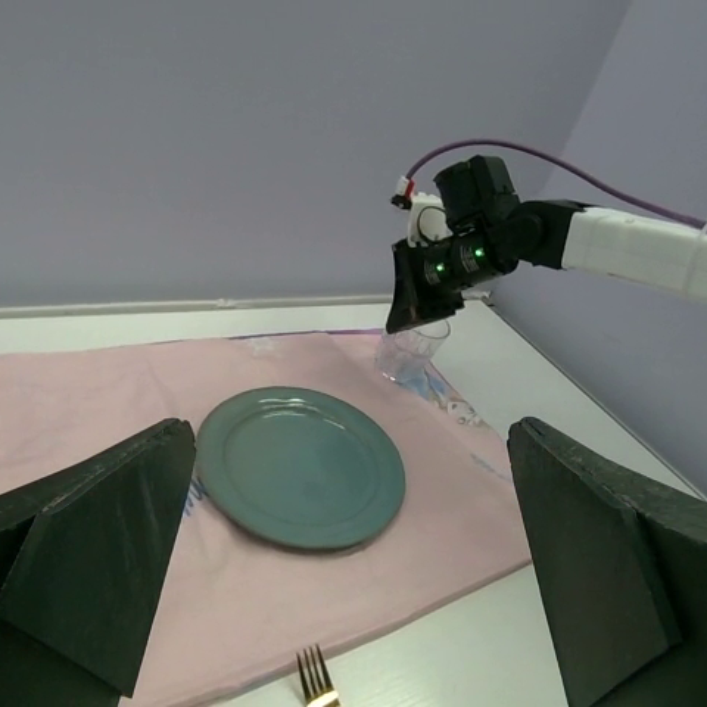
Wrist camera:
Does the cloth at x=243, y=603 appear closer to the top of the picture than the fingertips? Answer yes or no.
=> no
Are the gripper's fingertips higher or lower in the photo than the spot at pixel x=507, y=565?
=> higher
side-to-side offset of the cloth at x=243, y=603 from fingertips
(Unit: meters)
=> 0.101 meters left
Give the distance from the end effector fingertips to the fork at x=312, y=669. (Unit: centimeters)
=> approx. 37.2 centimeters
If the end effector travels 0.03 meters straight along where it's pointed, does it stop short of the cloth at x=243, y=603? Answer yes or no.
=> yes
